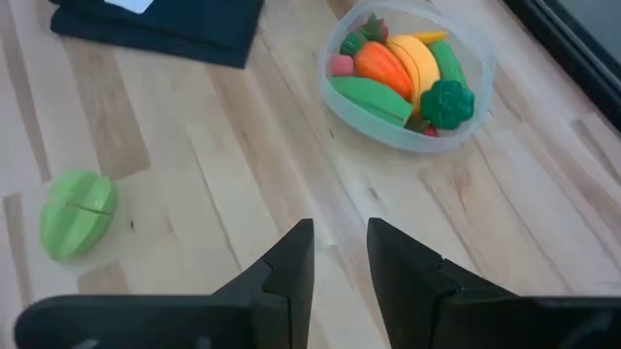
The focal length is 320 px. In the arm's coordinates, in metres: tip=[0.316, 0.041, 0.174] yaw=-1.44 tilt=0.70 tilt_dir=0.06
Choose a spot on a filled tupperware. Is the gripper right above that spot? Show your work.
Filled tupperware: at (408, 76)
Going straight down, the gripper lands at: (311, 267)
Offset right in the image ≈ 0.098 m
Offset up in the image ≈ 0.193 m
Image right, in the arm's axes = (cos(yaw), sin(yaw)) = (cos(-1.44), sin(-1.44)) = (0.130, -0.991)
Image up, in the arm's axes = (-sin(yaw), cos(yaw)) = (0.991, 0.130)
Move = offset right · image right + offset up · image up = 0.098 · (0.130, -0.991) + 0.193 · (0.991, 0.130) = (0.204, -0.072) m
New position = tip + move = (0.316, 0.041) + (0.204, -0.072) = (0.520, -0.031) m
Distance to move = √(0.204² + (-0.072)²) = 0.216 m
Lined up (within 0.02 m)? 0.216 ≥ 0.02, so no
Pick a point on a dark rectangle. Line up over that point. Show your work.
Dark rectangle: at (166, 24)
Going straight down, the gripper lands at: (311, 267)
Offset right in the image ≈ -0.171 m
Offset up in the image ≈ 0.267 m
Image right, in the arm's axes = (cos(yaw), sin(yaw)) = (cos(-1.44), sin(-1.44)) = (0.130, -0.991)
Image up, in the arm's axes = (-sin(yaw), cos(yaw)) = (0.991, 0.130)
Move = offset right · image right + offset up · image up = -0.171 · (0.130, -0.991) + 0.267 · (0.991, 0.130) = (0.242, 0.204) m
New position = tip + move = (0.316, 0.041) + (0.242, 0.204) = (0.558, 0.245) m
Distance to move = √(0.242² + 0.204²) = 0.317 m
Lined up already (within 0.02 m)? 0.317 ≥ 0.02, so no
